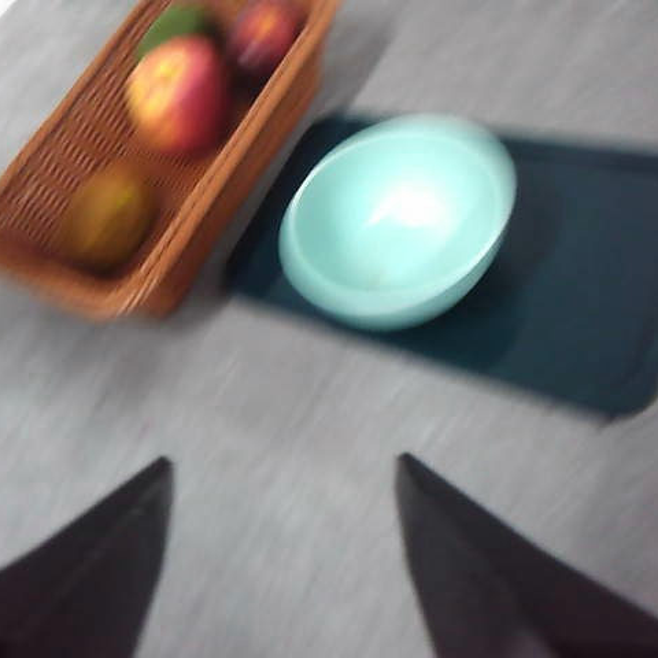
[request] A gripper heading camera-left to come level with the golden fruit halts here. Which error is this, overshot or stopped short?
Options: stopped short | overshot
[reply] stopped short
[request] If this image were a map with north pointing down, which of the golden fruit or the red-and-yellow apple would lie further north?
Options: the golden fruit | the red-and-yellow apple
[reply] the golden fruit
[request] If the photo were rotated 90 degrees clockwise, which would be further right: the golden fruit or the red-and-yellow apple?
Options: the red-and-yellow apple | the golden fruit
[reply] the red-and-yellow apple
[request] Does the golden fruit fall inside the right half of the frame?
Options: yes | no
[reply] no
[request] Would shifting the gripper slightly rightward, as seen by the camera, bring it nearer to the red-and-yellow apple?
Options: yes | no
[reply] no
